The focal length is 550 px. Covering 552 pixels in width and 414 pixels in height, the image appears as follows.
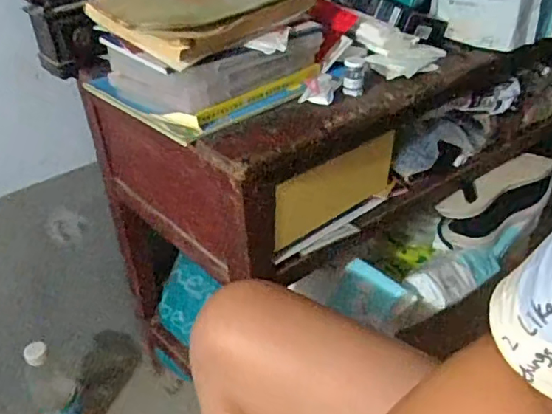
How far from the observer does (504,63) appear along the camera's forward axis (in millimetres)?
750

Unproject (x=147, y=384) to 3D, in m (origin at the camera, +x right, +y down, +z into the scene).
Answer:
(-0.228, 0.315, 0.968)

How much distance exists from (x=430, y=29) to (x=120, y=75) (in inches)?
15.54

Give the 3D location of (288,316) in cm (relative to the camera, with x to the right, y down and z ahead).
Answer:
(1.1, 10.2, 50.8)

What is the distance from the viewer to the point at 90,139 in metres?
0.805

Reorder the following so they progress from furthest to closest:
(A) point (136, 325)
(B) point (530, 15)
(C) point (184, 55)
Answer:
(A) point (136, 325) → (B) point (530, 15) → (C) point (184, 55)

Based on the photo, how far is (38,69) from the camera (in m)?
0.720

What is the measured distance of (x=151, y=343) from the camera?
978 mm

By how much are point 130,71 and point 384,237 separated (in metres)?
0.495

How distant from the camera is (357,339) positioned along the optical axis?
50.6 centimetres

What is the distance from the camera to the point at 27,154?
0.780m

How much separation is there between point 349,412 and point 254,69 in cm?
34.0

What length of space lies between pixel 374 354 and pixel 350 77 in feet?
0.983

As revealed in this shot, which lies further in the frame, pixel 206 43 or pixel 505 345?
pixel 206 43

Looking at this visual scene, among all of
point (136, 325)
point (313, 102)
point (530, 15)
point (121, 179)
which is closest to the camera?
point (313, 102)

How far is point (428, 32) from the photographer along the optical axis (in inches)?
27.76

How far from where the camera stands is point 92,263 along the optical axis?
89.1 cm

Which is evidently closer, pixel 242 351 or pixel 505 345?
pixel 505 345

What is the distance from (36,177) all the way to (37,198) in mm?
34

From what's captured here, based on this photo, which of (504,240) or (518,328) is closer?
(518,328)

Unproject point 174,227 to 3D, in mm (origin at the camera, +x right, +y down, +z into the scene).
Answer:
(-130, 27, 704)

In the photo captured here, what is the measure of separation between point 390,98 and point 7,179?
542mm

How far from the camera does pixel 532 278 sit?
1.086ft
